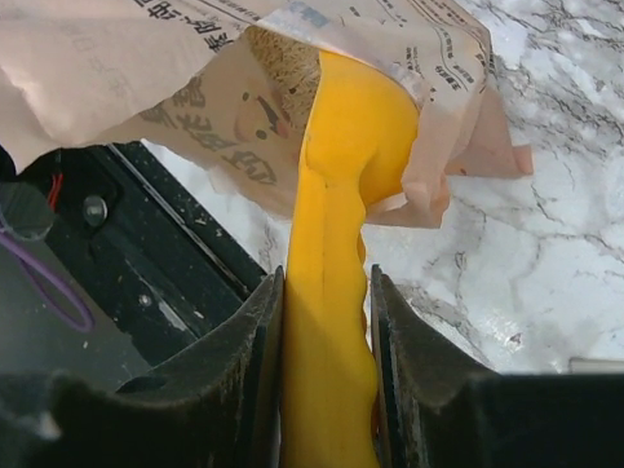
camera to the surface at (614, 129) distance pls
[A] 683 mm
[B] 67 mm
[C] 315 mm
[D] 146 mm
Answer: [C]
How far does the camera sit from the surface at (615, 92)?
[A] 588 mm
[B] 312 mm
Answer: [B]
How far back from the lens is the surface at (193, 332)?
[A] 271 mm
[B] 853 mm
[C] 481 mm
Answer: [C]
distance camera the surface at (354, 223)
[A] 218 mm
[B] 150 mm
Answer: [B]
Between the surface at (615, 92) and the surface at (354, 223), how far is it?
[A] 569 mm
[B] 262 mm
Answer: [B]
Range to the surface at (433, 181)?
[A] 189 mm
[B] 112 mm
Answer: [A]
